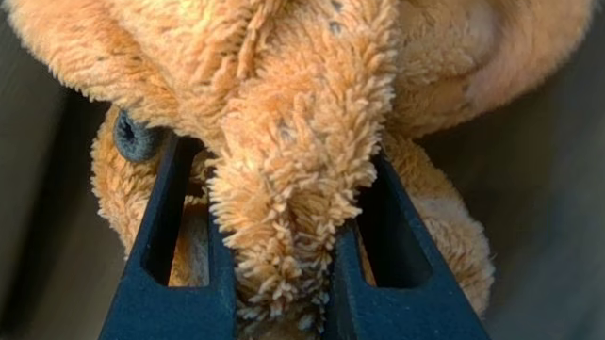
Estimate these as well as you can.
Check whether pixel column 604, row 246 lies at a greater depth than pixel column 39, row 144.
a. No b. Yes
a
How far from the camera would you say pixel column 24, row 184 is?
a. 17.6 in b. 8.1 in
b
How far is pixel column 535, row 176 away from pixel column 24, row 184?
a. 11.7 in b. 21.4 in c. 6.4 in
c
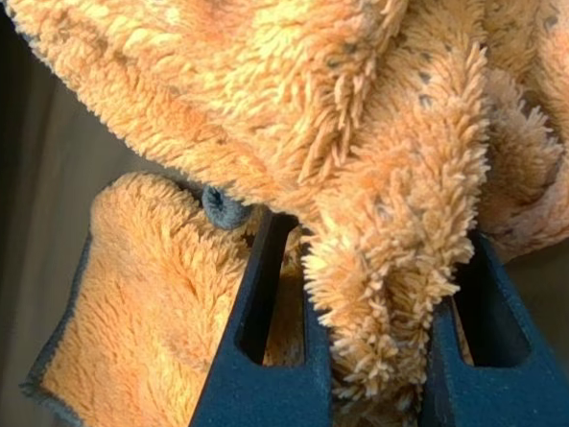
How far from the camera would you say pixel column 185, row 239 is?
a. 3.2 in b. 2.2 in c. 4.7 in
c
How far is pixel column 201, row 244 away from pixel column 175, row 263?
0.3 in
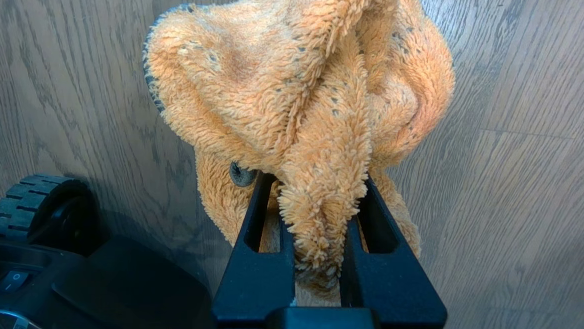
How far from the camera would you say pixel column 75, row 6 is?
a. 30.4 in b. 7.0 in c. 14.6 in d. 63.6 in
c
How far is pixel column 364, row 279 away from pixel column 151, row 122?
a. 10.5 in b. 25.7 in c. 16.4 in d. 40.1 in
c
